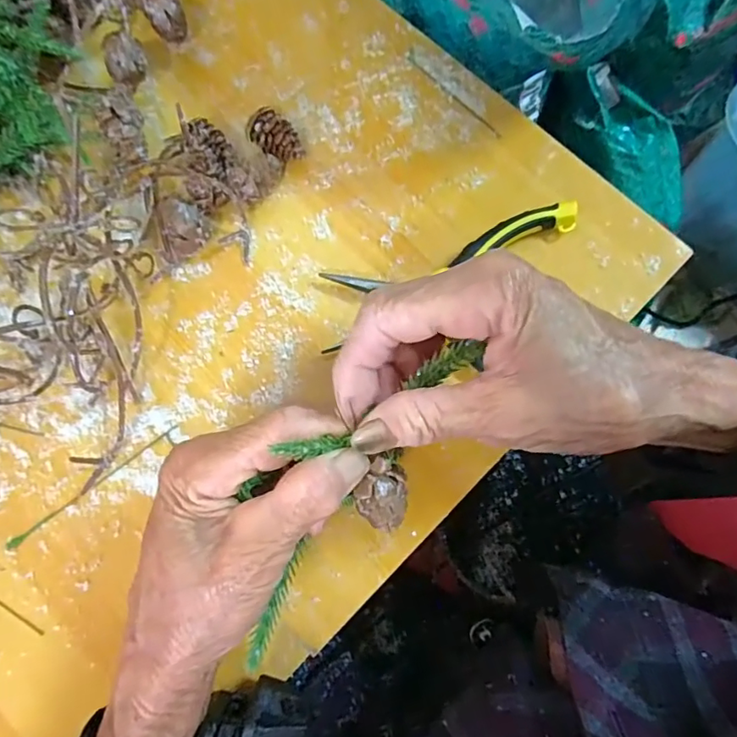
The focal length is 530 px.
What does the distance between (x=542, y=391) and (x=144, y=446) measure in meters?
0.21

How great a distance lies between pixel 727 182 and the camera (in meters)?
0.72

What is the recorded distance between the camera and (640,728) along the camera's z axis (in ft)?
0.73

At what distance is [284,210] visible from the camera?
0.31 m

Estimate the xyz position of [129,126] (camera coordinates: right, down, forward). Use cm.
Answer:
(-13.0, -13.1, 28.8)

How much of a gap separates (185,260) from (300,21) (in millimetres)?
171

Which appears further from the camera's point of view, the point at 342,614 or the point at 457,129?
the point at 457,129

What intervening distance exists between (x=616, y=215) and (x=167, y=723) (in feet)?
1.06

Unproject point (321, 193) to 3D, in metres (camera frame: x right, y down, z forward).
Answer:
(-0.027, -0.102, 0.309)

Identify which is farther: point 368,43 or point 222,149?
point 368,43

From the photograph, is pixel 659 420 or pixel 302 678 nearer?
pixel 659 420

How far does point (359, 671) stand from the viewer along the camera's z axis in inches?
14.81

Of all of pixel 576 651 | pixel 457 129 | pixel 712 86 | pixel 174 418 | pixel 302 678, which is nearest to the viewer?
pixel 576 651

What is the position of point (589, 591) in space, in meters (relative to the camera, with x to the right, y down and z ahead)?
(0.113, 0.114, 0.272)

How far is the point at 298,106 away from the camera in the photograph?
32.1 centimetres

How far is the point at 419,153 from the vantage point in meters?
0.31

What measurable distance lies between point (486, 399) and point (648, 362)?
0.178 feet

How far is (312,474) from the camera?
192 millimetres

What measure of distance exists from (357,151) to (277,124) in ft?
0.16

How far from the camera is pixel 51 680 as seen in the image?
0.26 m

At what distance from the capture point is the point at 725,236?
76.2 cm

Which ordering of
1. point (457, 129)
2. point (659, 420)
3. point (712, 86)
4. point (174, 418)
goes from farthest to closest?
point (712, 86), point (457, 129), point (174, 418), point (659, 420)

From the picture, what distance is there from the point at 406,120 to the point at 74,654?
33.8cm
